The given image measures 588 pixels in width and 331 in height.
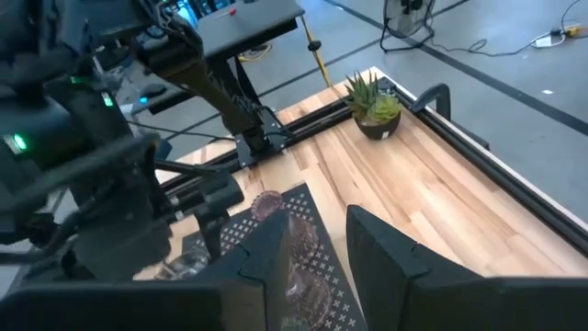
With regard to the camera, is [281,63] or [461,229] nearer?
[461,229]

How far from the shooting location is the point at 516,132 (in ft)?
5.23

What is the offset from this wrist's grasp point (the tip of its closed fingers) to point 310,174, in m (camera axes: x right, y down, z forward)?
(0.034, -0.002, 0.568)

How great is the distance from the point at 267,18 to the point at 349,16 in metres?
2.90

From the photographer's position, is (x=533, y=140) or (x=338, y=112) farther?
(x=533, y=140)

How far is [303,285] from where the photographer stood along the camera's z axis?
0.31 metres

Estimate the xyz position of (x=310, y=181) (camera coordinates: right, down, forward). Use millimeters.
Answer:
(43, 32, 661)

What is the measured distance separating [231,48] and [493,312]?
3.940 ft

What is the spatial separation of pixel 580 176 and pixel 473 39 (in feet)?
4.97

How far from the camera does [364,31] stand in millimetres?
3172

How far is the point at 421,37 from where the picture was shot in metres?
2.67

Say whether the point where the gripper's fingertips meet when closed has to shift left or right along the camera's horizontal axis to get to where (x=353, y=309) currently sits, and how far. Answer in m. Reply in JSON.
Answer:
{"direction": "right", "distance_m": 0.055}

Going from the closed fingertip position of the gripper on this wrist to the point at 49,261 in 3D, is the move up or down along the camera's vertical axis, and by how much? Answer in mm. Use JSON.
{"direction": "down", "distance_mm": 52}

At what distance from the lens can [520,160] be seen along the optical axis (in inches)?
58.04

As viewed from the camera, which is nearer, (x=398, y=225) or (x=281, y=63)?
(x=398, y=225)

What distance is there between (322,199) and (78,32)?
493mm

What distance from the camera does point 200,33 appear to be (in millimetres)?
1354

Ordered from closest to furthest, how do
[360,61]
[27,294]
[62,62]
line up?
1. [27,294]
2. [62,62]
3. [360,61]

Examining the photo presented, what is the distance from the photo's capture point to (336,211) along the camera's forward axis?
1.902ft

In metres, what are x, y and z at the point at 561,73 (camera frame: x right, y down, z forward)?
(1.640, -0.570, 1.786)

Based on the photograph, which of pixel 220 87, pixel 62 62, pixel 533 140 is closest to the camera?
pixel 62 62

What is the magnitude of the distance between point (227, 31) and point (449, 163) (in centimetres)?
102.5

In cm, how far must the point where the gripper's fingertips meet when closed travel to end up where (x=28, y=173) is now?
15.2

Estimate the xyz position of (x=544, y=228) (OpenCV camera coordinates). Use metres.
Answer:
(0.370, 0.090, 0.430)

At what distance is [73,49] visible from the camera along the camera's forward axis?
18.3 centimetres

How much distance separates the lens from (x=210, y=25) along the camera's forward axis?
138.8 centimetres

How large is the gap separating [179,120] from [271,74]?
3.466ft
